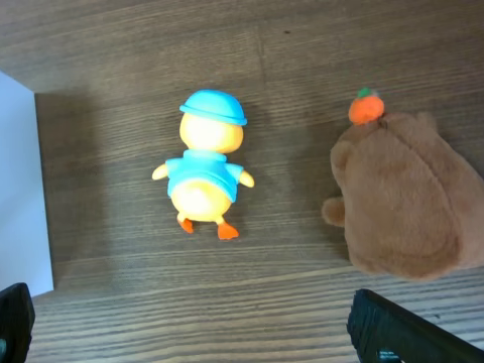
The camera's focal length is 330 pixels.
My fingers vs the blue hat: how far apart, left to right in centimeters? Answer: 1 to the right
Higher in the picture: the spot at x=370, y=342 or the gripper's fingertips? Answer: the gripper's fingertips
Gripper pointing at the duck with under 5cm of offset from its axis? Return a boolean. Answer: true
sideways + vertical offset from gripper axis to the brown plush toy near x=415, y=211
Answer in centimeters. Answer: 12 to the right, 2 down
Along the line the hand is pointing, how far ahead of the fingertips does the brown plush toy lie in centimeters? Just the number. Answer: 9
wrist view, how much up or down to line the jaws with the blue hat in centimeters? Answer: 2 up
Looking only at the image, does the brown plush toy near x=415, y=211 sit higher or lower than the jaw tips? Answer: higher
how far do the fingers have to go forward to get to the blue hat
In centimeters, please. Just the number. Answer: 18
